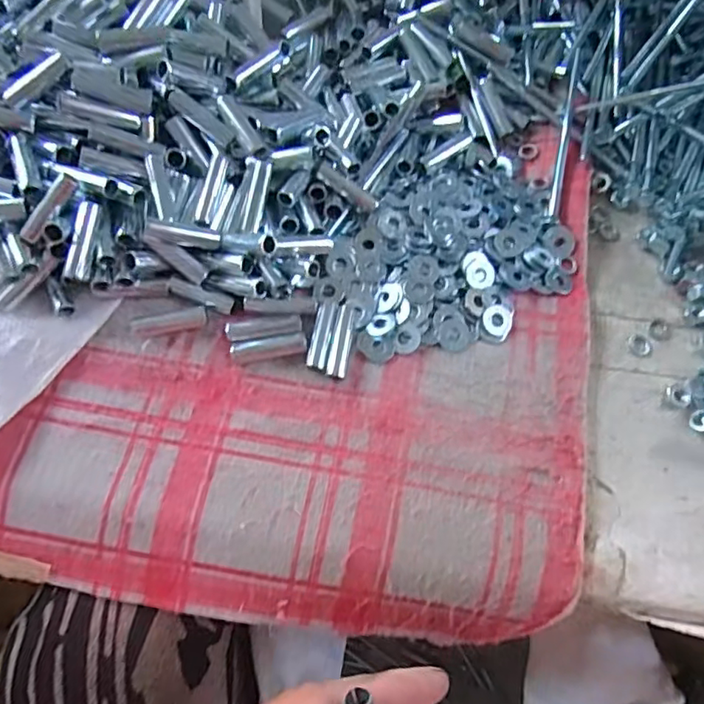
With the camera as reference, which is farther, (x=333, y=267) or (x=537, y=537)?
(x=333, y=267)

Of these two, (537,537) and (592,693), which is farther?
(592,693)

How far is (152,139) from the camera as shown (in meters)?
0.35

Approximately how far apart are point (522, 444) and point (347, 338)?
4.49 inches

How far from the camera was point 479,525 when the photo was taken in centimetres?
30.1

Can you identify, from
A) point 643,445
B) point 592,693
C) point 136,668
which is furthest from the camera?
point 592,693

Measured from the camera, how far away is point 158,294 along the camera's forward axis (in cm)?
34.6

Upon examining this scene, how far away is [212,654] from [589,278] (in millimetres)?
318

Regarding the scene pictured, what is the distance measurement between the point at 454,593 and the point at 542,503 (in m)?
0.07

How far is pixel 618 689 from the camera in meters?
0.36

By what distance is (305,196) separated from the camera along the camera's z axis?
0.35m

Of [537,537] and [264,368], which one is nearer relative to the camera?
[537,537]

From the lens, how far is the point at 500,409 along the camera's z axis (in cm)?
32.9

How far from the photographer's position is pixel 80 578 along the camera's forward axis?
11.83 inches

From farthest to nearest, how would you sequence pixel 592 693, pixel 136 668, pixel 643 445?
pixel 592 693, pixel 643 445, pixel 136 668

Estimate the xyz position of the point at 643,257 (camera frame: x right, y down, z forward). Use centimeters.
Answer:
(18.9, -6.2, 37.8)

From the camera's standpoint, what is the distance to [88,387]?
0.32m

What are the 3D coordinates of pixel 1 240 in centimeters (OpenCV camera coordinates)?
(-19.3, -6.2, 32.0)

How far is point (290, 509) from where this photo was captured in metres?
0.30

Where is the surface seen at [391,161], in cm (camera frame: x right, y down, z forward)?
(2.6, -12.5, 38.1)

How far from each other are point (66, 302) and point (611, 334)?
1.063 ft

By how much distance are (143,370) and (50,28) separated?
205 mm

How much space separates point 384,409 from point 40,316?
203mm
